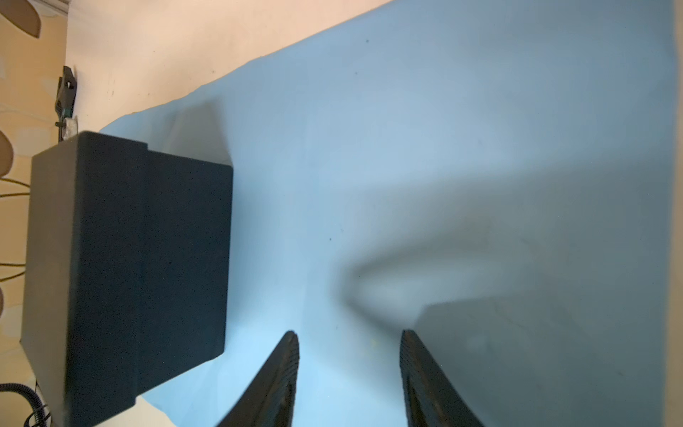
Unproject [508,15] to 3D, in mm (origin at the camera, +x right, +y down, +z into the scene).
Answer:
(58, -66, 87)

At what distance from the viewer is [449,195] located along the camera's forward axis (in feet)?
0.312

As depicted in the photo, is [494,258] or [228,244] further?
[228,244]

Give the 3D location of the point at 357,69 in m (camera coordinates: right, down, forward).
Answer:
(0.004, -0.064, 0.118)

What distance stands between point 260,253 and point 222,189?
5.0 cm

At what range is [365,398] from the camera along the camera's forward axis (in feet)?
0.364

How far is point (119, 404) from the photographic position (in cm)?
11.6

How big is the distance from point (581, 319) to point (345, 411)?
4.12 inches

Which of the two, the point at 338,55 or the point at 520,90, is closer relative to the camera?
the point at 520,90

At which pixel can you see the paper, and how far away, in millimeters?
(406,148), 104 millimeters

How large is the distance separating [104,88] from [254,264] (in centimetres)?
40.3

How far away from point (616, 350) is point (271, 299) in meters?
0.146

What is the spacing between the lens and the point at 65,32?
512 millimetres

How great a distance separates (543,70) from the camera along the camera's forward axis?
8.1cm

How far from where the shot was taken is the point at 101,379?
0.364 ft

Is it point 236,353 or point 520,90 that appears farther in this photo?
point 236,353

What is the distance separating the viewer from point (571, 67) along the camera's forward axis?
78 millimetres

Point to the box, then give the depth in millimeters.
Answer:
[148,267], 129 millimeters

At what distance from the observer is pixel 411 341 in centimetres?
8.7
